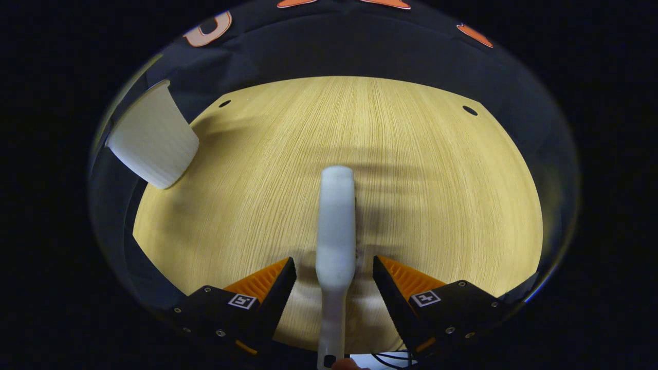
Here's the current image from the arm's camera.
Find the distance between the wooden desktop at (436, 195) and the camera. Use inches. 6.7 inches
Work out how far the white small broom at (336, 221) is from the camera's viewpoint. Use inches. 5.2 inches
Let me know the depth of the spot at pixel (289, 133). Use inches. 9.6 inches
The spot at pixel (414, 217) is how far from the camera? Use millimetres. 160 millimetres
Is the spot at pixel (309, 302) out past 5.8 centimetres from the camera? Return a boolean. true
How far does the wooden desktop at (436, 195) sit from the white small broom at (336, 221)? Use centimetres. 13.1 centimetres
